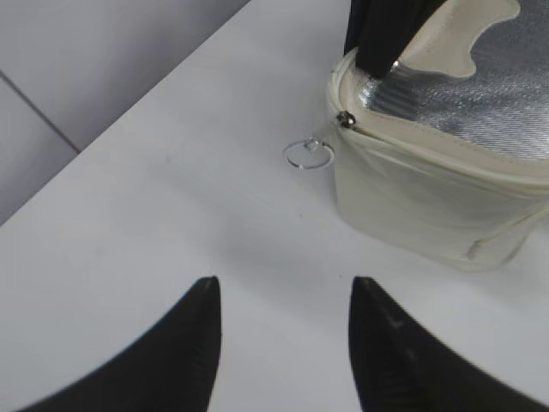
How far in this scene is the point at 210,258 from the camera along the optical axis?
0.396 m

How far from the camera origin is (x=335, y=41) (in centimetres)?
50.3

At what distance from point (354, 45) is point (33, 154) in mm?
421

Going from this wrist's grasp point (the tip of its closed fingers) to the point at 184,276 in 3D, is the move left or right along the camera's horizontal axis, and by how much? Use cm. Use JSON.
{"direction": "left", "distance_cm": 8.6}

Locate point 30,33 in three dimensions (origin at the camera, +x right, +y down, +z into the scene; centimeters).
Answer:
(-25.9, -16.8, 45.2)

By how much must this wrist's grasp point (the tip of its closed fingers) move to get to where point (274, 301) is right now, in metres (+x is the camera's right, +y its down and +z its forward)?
(-0.003, 0.062, 0.242)

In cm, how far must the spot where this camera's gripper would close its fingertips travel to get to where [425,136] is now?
15.6

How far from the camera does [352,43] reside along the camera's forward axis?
26.2 centimetres

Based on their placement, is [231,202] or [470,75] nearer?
[470,75]

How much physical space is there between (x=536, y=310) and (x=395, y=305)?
28.1 cm

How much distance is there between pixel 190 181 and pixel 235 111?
3.93 inches

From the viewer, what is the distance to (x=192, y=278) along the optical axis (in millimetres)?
390

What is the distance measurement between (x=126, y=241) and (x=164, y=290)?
7.3 centimetres

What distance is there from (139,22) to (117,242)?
290 mm

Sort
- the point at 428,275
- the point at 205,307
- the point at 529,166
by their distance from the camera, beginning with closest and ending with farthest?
the point at 205,307 → the point at 529,166 → the point at 428,275

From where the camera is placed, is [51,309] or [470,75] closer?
[470,75]

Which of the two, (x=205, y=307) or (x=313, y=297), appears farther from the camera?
(x=313, y=297)

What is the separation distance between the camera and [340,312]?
0.345 m

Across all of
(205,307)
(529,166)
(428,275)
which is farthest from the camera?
(428,275)

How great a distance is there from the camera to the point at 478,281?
0.336 m

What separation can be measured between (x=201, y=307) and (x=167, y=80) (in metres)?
0.484

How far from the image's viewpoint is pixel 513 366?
302 millimetres

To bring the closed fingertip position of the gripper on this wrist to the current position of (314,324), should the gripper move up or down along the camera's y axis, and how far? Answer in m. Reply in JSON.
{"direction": "down", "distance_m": 0.077}

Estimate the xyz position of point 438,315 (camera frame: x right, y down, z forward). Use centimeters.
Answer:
(12.7, 9.5, 32.9)

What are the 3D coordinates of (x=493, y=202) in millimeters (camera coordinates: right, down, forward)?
(113, 5, 220)

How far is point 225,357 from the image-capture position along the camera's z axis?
347 mm

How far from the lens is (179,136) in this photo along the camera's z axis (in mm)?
482
